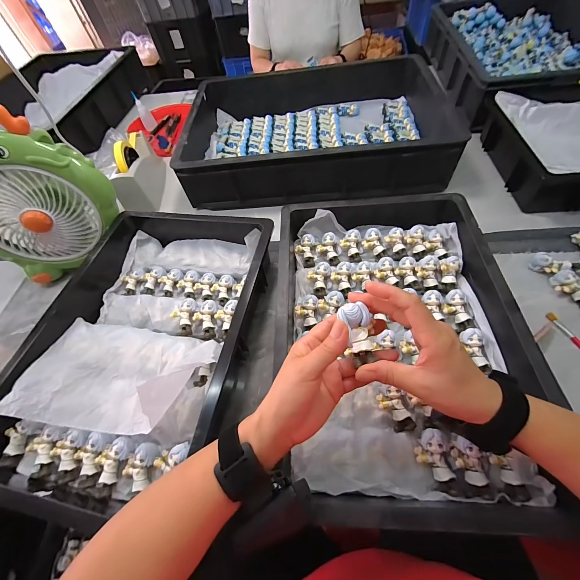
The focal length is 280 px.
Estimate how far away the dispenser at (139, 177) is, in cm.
67.2
